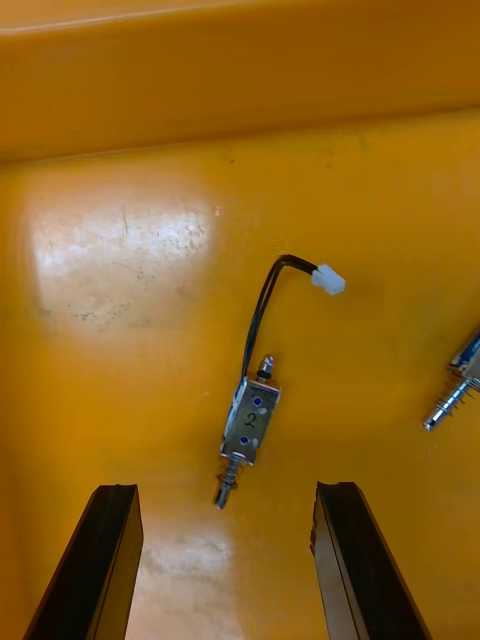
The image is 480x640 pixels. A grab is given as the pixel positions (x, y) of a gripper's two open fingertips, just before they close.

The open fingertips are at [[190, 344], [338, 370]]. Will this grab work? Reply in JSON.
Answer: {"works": false, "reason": "slips"}

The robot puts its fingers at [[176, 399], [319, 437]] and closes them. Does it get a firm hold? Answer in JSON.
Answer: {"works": true}

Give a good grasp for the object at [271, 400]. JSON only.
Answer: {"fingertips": [[197, 409], [288, 442]]}

